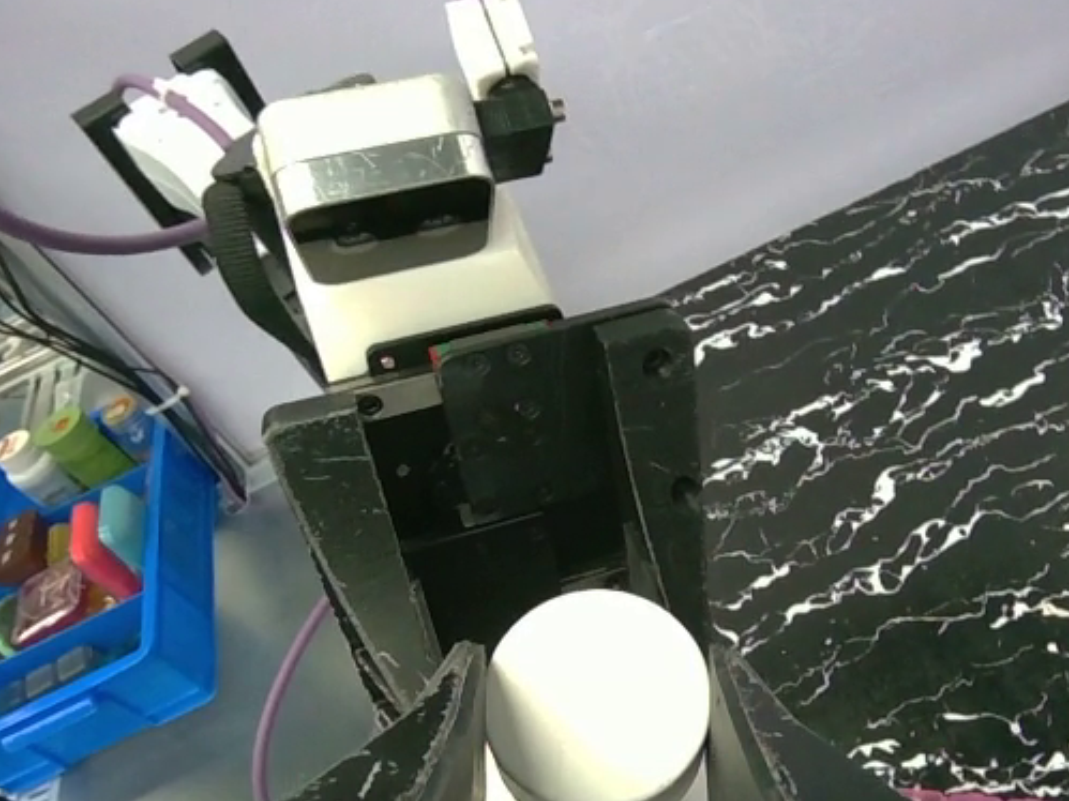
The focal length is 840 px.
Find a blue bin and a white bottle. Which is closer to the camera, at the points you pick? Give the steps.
Blue bin: at (155, 639), depth ≈ 59.6 cm
White bottle: at (26, 463), depth ≈ 71.2 cm
Compare the depths: 59.6 < 71.2
Answer: blue bin
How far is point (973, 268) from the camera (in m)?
0.673
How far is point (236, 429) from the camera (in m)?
0.793
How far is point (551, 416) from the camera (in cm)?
21.2
